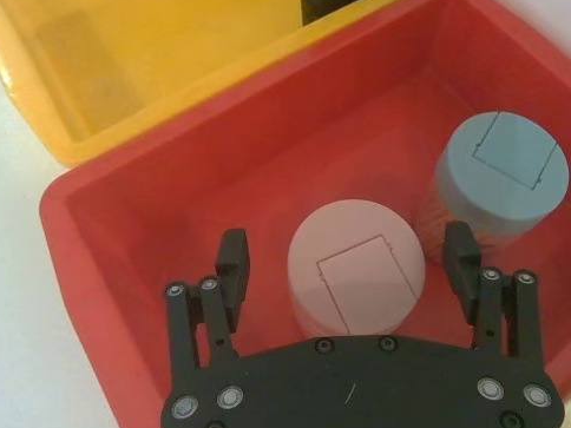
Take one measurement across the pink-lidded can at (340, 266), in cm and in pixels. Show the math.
Physical span: about 4.8 cm
Edge pixels: (288, 268), (425, 265)
Span in pixels = sqrt((425 - 288)^2 + (268 - 265)^2) = 137 px
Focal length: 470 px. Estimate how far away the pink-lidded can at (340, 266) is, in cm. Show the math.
Distance = focal length * physical span / span in pixels = 470 * 4.8 / 137 = 16.5 cm
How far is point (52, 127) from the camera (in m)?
0.203
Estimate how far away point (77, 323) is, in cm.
16.4
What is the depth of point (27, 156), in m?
0.270
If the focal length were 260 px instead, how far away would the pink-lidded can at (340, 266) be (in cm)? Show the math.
Distance = focal length * physical span / span in pixels = 260 * 4.8 / 137 = 9.1 cm
